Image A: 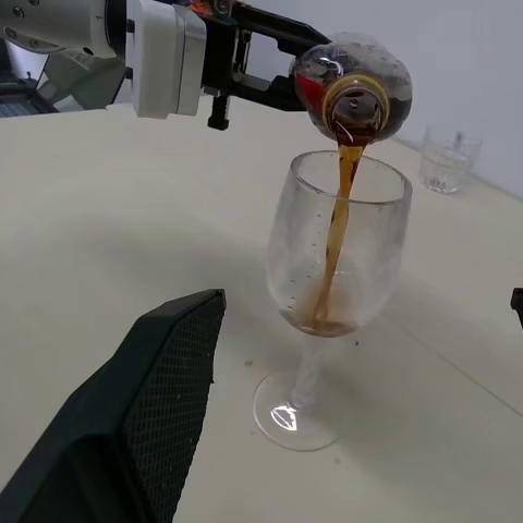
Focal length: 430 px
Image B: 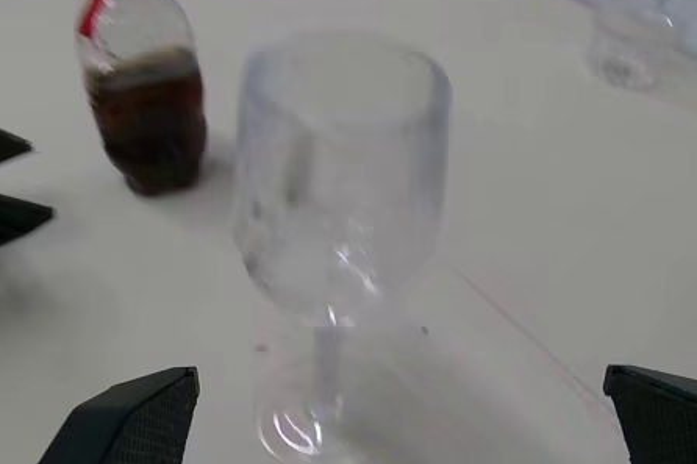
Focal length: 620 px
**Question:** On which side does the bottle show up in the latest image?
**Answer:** left

